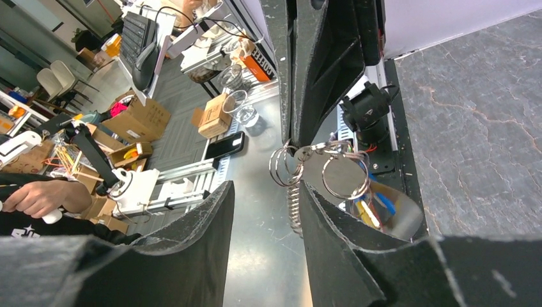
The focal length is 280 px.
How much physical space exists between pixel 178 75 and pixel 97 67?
236.0cm

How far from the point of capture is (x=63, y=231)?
882mm

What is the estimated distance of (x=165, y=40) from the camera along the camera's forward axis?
1.757ft

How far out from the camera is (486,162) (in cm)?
47.5

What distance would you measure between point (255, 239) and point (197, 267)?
22.99 inches

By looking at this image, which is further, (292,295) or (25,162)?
(25,162)

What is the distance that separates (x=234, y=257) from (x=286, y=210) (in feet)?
0.530

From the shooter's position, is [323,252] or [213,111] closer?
[323,252]

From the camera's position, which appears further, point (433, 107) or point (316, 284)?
point (433, 107)

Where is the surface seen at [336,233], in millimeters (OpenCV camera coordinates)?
(19, 23, 79)

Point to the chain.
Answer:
(294, 211)

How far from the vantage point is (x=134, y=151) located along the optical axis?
274.0cm

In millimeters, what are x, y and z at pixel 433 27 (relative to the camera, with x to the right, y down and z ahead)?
(422, -327, 705)

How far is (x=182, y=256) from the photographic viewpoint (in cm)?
6.0

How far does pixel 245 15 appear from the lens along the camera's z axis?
0.731m

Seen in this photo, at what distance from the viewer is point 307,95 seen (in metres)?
0.153

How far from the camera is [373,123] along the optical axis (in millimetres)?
541

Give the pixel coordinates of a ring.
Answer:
(345, 176)

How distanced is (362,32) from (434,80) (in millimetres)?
560
